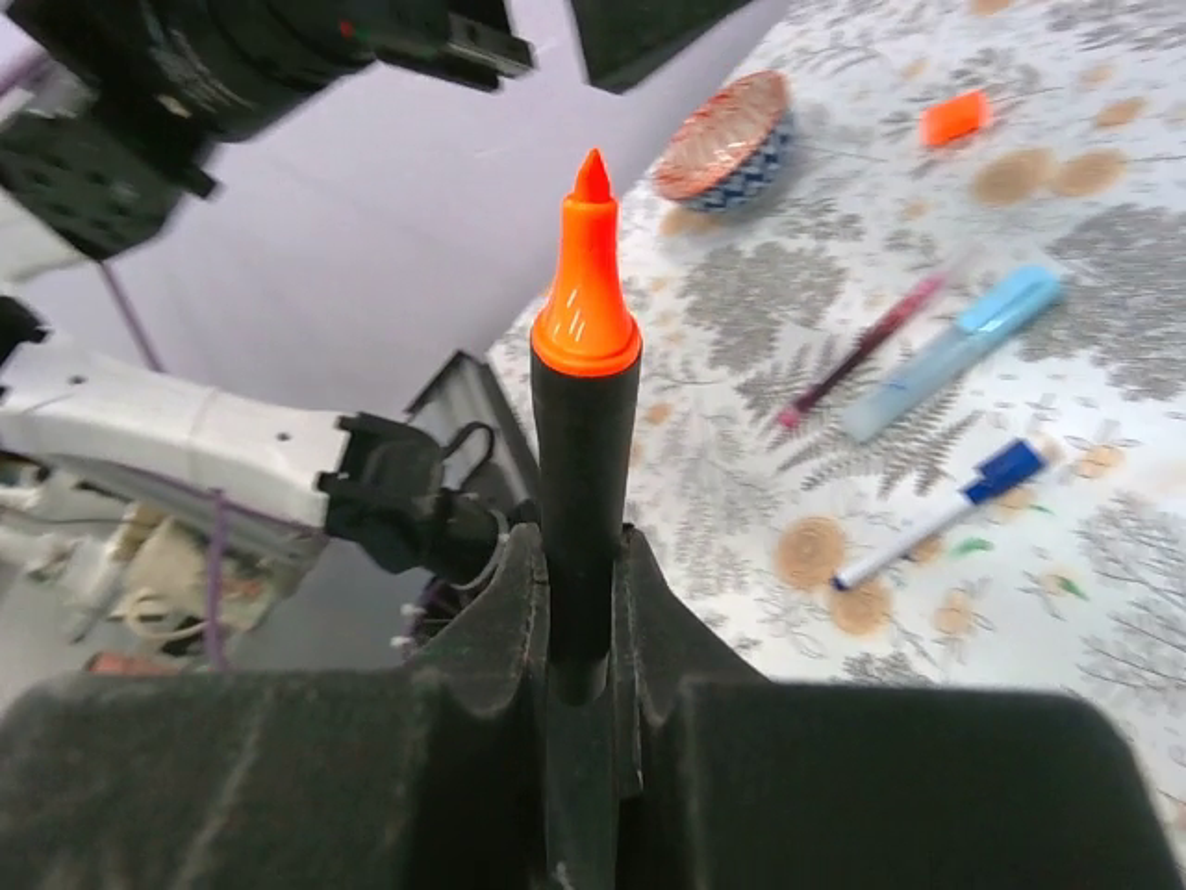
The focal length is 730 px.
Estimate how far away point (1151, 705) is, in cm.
24.4
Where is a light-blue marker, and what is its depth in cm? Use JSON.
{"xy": [1020, 297], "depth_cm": 33.8}
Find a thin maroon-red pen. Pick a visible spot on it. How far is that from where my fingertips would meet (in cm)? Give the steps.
Where the fingertips would meet: at (586, 547), depth ≈ 14.9 cm
Thin maroon-red pen: at (923, 292), depth ≈ 39.4 cm
Ahead = object depth − fingertip depth = 39.4 − 14.9 = 24.5 cm
Right of the fingertips ≈ 18.1 cm
Down from the fingertips ≈ -10.7 cm
Straight-line distance = √(ahead² + right² + down²) = √(24.5² + 18.1² + (-10.7)²) = 32.3 cm
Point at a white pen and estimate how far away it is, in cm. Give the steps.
Pixel: (1020, 462)
Edge pixels: (835, 585), (1038, 449)
Size in the image = √((1038 − 835)² + (585 − 449)²) = 244 px
Real size ≈ 10.5 cm
Depth = focal length × real size / size in the image = 730 × 10.5 / 244 = 31.4 cm
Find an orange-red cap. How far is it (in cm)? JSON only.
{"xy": [586, 334], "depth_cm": 10.0}
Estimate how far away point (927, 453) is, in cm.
35.0
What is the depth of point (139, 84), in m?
0.25
